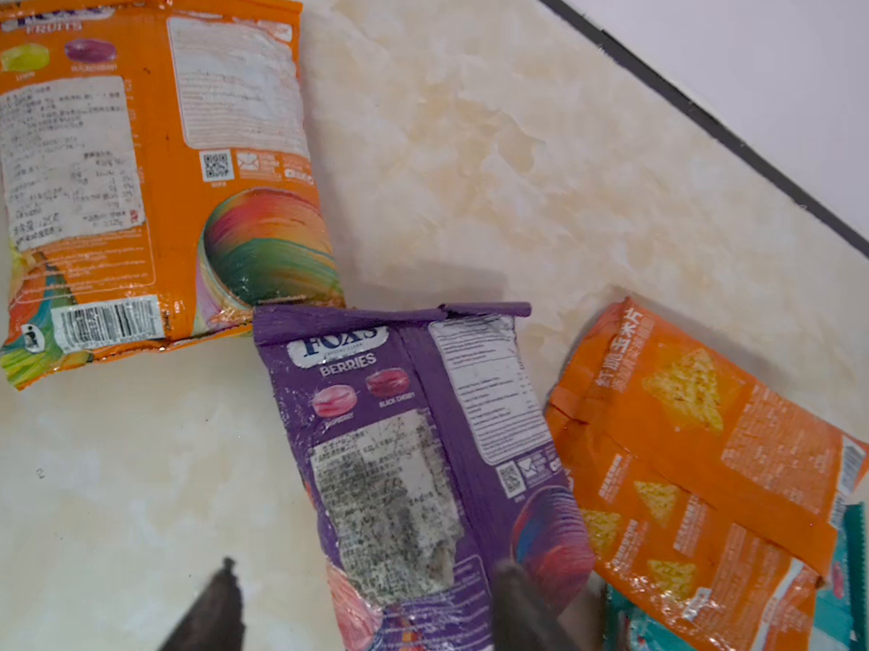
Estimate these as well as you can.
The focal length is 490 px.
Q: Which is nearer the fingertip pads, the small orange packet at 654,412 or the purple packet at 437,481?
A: the purple packet
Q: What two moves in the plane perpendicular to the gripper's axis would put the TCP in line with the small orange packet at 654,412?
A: right by 14.9 cm, then down by 6.3 cm
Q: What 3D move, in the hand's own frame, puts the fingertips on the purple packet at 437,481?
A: right by 3.0 cm, then down by 4.6 cm, then forward by 7.5 cm
